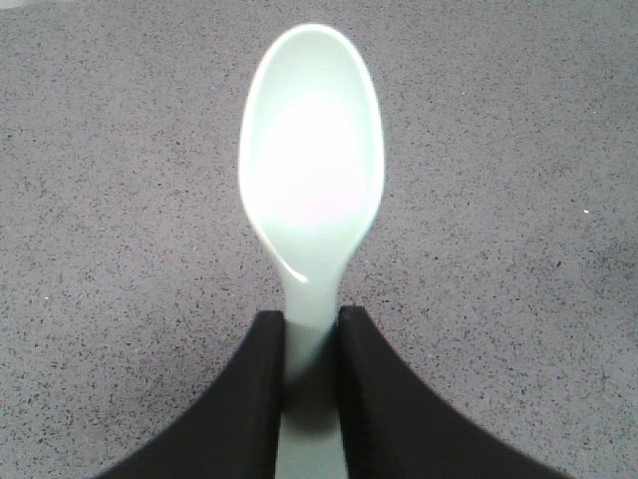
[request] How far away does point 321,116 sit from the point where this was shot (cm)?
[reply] Roughly 13cm from the viewpoint.
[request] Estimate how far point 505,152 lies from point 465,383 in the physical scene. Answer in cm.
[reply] approx 23cm
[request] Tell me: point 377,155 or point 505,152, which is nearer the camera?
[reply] Pretty sure it's point 377,155.
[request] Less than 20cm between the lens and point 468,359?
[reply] No
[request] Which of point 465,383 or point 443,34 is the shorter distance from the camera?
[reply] Point 465,383 is nearer the lens.
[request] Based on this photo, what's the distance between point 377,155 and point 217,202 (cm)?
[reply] My estimate is 32cm.
